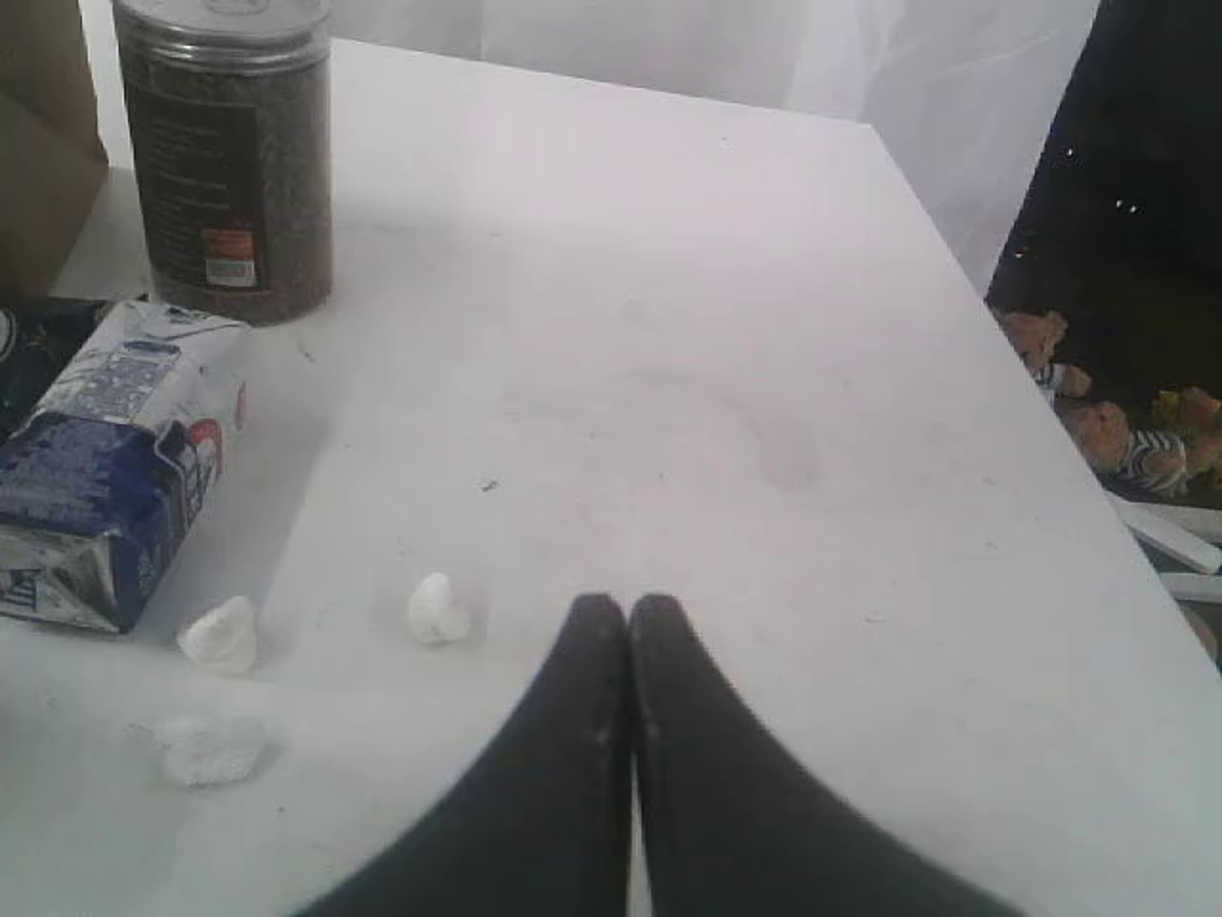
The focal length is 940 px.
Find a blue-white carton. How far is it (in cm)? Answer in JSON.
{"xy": [117, 459], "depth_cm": 26.0}
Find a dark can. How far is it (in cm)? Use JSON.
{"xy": [224, 153], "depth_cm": 34.5}
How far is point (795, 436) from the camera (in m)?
0.398
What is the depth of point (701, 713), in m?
0.087
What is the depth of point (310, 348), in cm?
38.6
